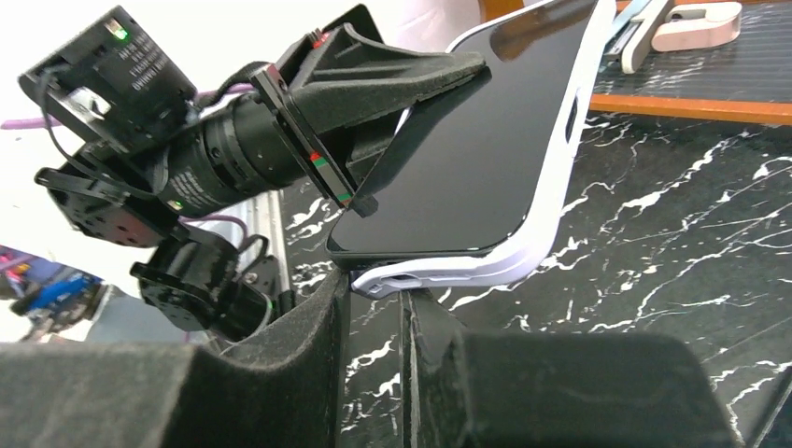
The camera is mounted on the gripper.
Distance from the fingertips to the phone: 53 millimetres.
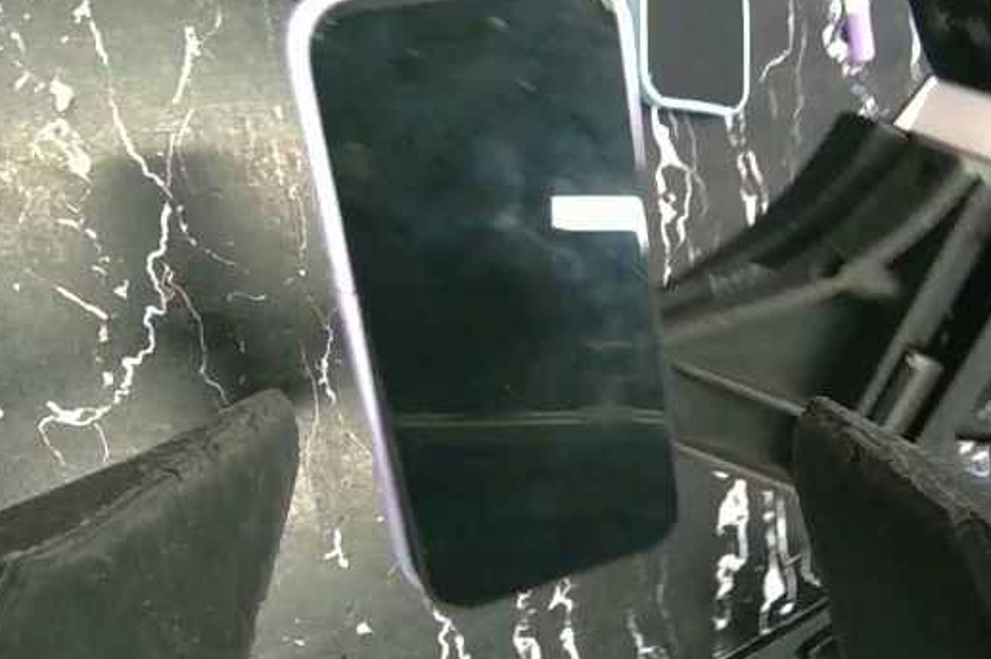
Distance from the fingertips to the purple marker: 449 millimetres.
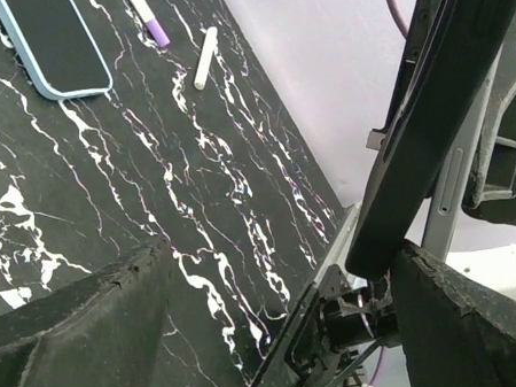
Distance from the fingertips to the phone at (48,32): 346 millimetres.
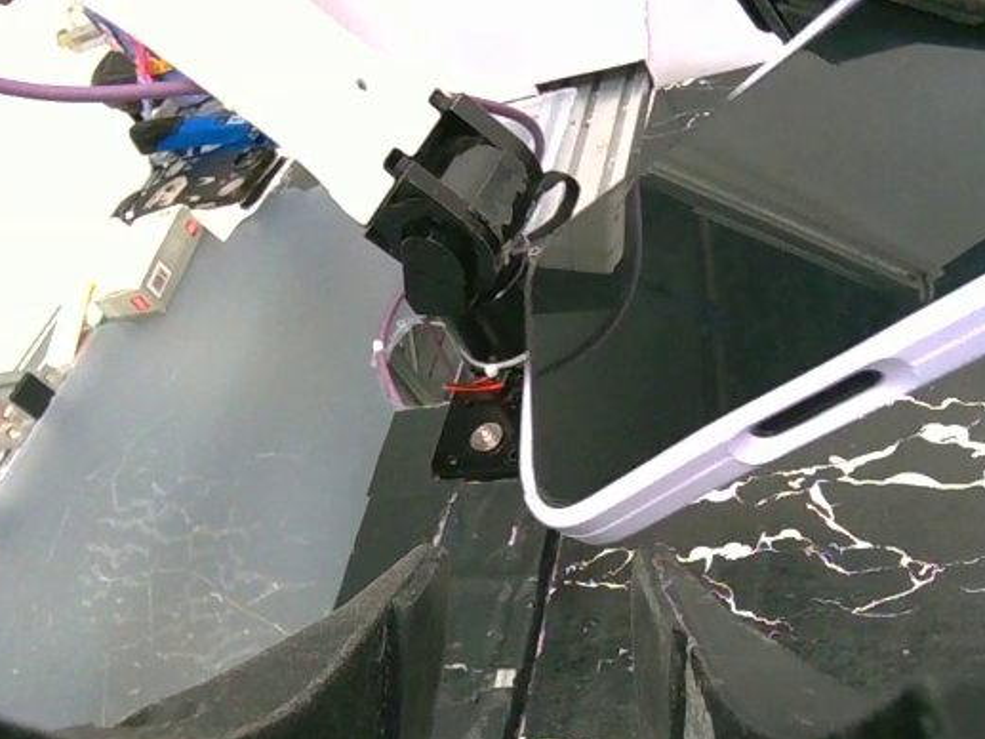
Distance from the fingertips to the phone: 84 millimetres.
